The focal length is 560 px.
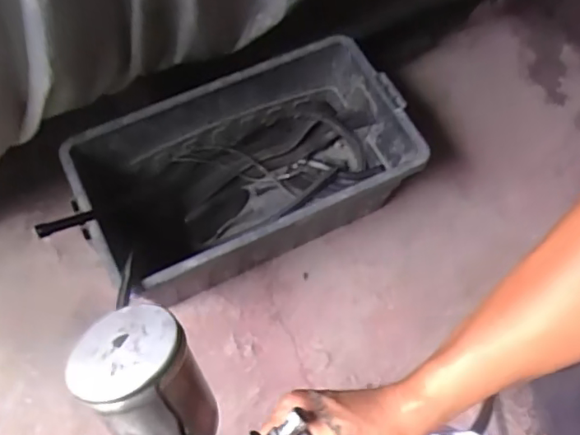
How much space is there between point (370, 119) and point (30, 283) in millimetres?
720

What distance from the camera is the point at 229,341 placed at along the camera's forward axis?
41.65 inches

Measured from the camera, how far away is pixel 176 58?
1010 millimetres

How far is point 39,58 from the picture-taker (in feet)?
2.615

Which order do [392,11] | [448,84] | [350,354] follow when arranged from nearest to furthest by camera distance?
[350,354]
[392,11]
[448,84]

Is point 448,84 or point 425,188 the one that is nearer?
point 425,188

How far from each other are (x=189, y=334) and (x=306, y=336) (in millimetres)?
221

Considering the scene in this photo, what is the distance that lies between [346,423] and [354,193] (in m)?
0.597

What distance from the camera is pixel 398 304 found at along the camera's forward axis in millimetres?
1099

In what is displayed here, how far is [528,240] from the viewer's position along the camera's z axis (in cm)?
118.1

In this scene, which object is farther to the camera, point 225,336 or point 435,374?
point 225,336

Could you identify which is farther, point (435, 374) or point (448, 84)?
point (448, 84)

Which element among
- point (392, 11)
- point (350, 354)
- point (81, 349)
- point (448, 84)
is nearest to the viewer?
point (81, 349)

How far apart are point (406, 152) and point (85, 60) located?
0.565 metres

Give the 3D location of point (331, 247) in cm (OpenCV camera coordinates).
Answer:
(8.5, 6.1, 113.9)

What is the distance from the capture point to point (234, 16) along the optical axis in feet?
3.296

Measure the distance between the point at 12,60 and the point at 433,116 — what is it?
0.865m

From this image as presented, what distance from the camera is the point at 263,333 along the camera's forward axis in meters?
1.073

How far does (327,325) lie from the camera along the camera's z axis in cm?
106.9

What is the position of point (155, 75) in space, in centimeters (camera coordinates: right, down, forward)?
(-24.6, -25.8, 102.9)

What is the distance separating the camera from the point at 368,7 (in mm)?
1108

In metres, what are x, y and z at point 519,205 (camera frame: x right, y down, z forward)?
(0.487, -0.025, 1.207)

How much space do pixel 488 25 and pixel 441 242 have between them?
1.801 ft
